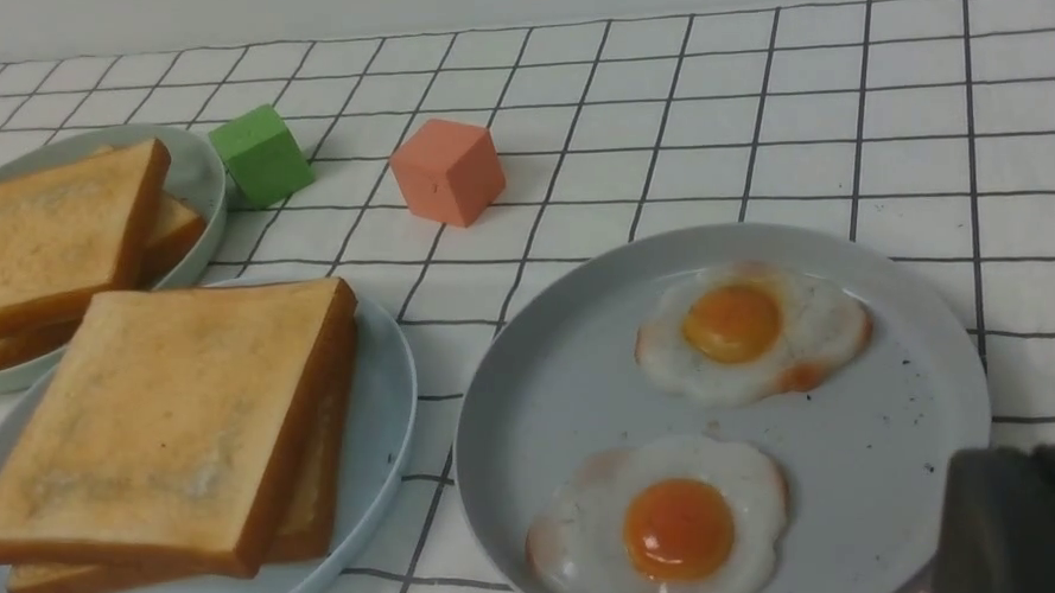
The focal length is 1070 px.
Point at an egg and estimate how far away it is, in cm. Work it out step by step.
Location: (656, 530)
Edges: (529, 529), (782, 529)
Apparent span = 782 - 529 = 253 px
Actual span ≈ 8.5 cm
Distance from the camera = focal length · actual span / apparent span = 1070 · 8.5 / 253 = 35.9 cm
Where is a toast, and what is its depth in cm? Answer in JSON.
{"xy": [39, 236], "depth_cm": 51.8}
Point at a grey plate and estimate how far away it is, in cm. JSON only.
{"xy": [862, 438], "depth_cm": 37.3}
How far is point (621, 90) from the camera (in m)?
0.566
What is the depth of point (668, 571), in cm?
34.6
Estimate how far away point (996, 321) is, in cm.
39.8
